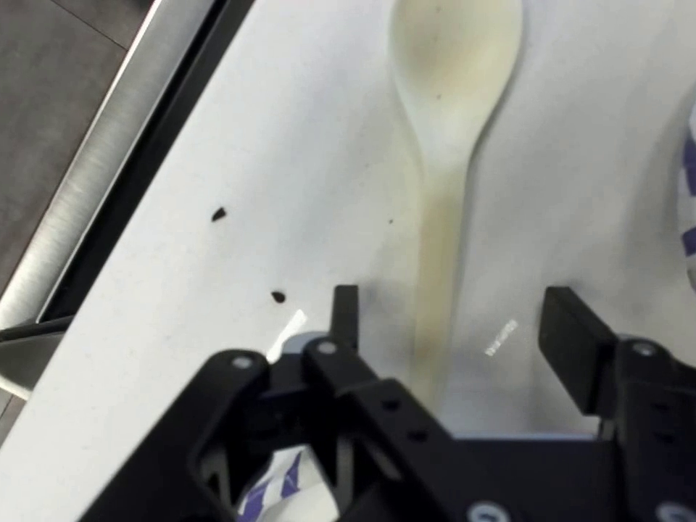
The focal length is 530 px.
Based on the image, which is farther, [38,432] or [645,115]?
[38,432]

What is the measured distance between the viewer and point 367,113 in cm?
15.8

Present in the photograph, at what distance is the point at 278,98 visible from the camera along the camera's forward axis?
0.514ft

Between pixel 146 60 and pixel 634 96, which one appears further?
pixel 146 60

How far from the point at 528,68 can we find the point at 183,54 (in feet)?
0.42

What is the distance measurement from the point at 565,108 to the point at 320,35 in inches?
2.97

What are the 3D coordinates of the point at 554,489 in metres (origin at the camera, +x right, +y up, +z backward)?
(0.033, -0.036, -0.084)

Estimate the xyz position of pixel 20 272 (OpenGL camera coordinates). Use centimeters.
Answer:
(-13.9, -0.5, -22.7)

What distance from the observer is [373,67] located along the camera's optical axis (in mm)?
154

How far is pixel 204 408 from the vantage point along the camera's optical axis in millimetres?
101

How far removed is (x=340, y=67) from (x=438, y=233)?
0.190ft

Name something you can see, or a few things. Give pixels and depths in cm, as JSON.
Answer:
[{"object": "pale spoon", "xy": [457, 66], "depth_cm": 15.4}]

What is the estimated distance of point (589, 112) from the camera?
158 mm

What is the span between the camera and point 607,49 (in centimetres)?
15.3

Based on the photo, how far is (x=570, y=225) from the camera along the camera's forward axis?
16.8cm

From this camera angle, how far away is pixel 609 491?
0.273ft

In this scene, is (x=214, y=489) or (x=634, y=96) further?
(x=634, y=96)

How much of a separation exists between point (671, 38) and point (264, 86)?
11.8cm
